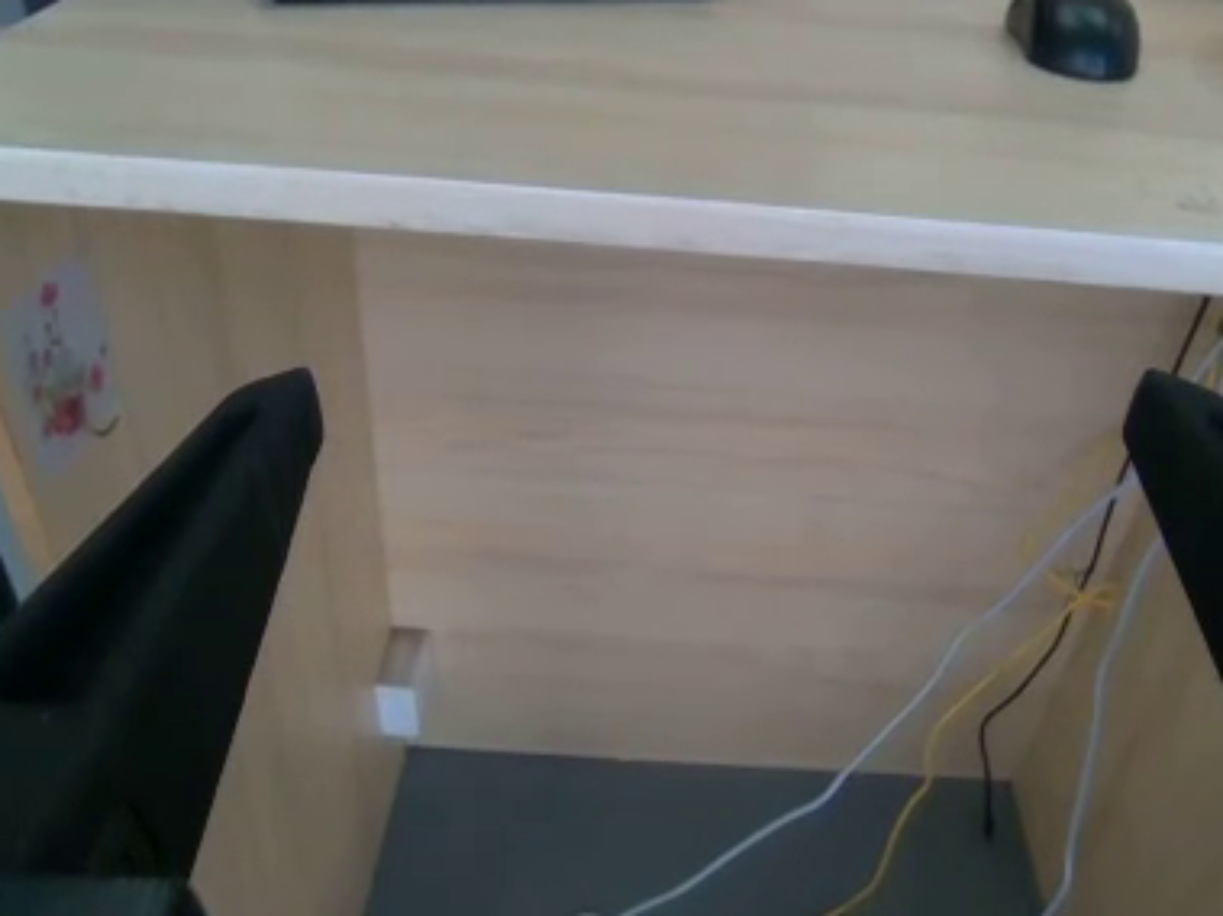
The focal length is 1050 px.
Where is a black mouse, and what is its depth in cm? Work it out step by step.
Location: (1076, 27)
Edge pixels: (1011, 32), (1137, 32)
Span in pixels = 1137 - 1011 = 126 px
Actual span ~ 5.5 cm
Depth = focal length * actual span / span in pixels = 1050 * 5.5 / 126 = 45.8 cm
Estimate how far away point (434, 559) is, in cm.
105.8
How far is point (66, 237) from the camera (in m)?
0.471
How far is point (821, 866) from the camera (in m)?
1.153
